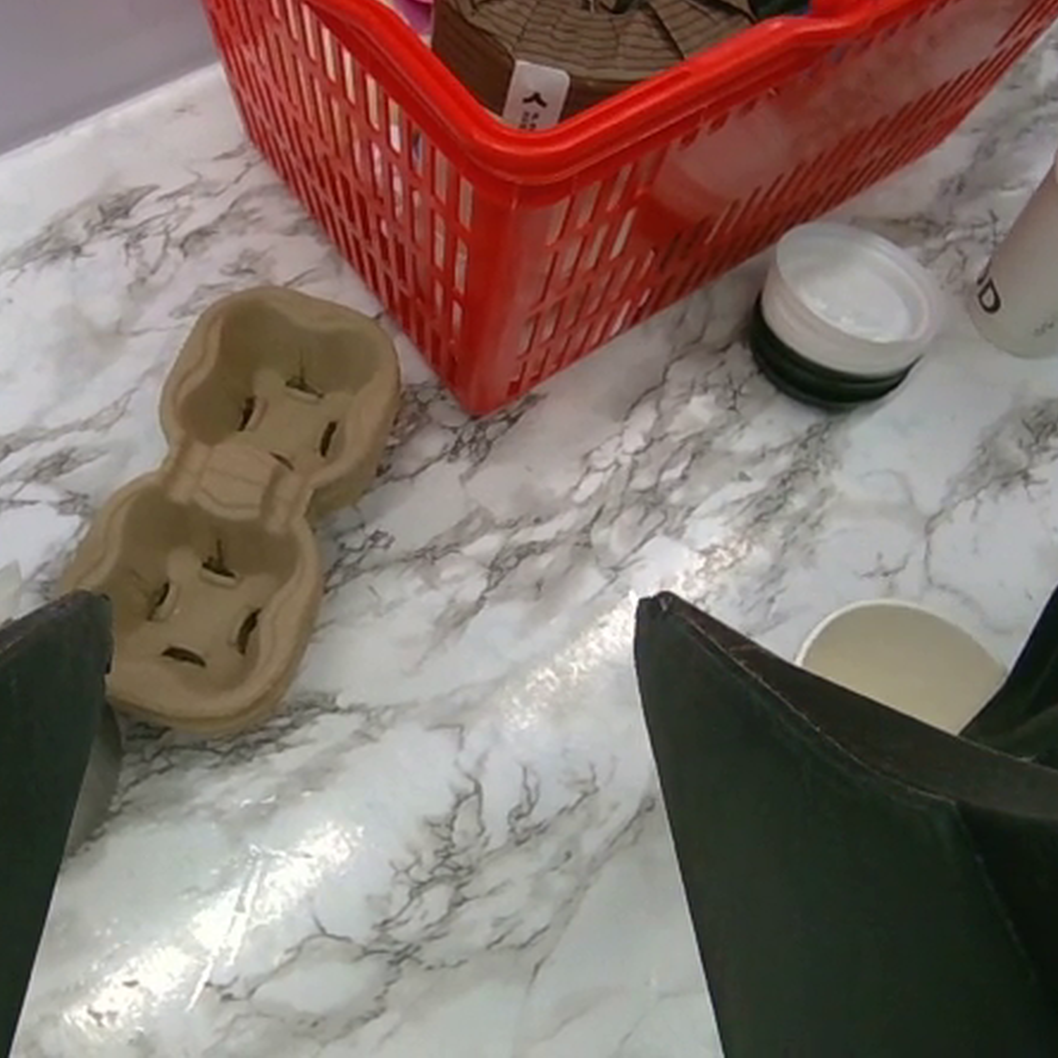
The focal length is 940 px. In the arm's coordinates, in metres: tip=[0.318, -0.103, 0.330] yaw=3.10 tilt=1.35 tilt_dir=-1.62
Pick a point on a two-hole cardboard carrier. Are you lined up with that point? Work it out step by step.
Two-hole cardboard carrier: pixel (237, 511)
Where the gripper would land if it went straight down: (384, 850)
Gap right in the image ≈ -0.067 m
Gap up in the image ≈ 0.136 m
Image right, in the arm's axes = (cos(yaw), sin(yaw)) = (cos(3.10), sin(3.10)) = (-0.999, 0.042)
Image up, in the arm's axes = (-sin(yaw), cos(yaw)) = (-0.042, -0.999)
Move = gap right · image right + gap up · image up = -0.067 · (-0.999, 0.042) + 0.136 · (-0.042, -0.999) = (0.061, -0.139) m
Target = tip + move = (0.318, -0.103) + (0.061, -0.139) = (0.379, -0.242) m
Distance to move = √(0.061² + (-0.139)²) = 0.152 m
Lined up (within 0.02 m)? 0.152 ≥ 0.02, so no
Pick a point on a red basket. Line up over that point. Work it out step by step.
Red basket: pixel (594, 177)
Where the gripper would land if it went straight down: (384, 850)
Gap right in the image ≈ 0.071 m
Gap up in the image ≈ 0.185 m
Image right, in the arm's axes = (cos(yaw), sin(yaw)) = (cos(3.10), sin(3.10)) = (-0.999, 0.042)
Image up, in the arm's axes = (-sin(yaw), cos(yaw)) = (-0.042, -0.999)
Move = gap right · image right + gap up · image up = 0.071 · (-0.999, 0.042) + 0.185 · (-0.042, -0.999) = (-0.079, -0.182) m
Target = tip + move = (0.318, -0.103) + (-0.079, -0.182) = (0.239, -0.285) m
Distance to move = √((-0.079)² + (-0.182)²) = 0.198 m
Lined up before moving (within 0.02 m)? 0.198 ≥ 0.02, so no
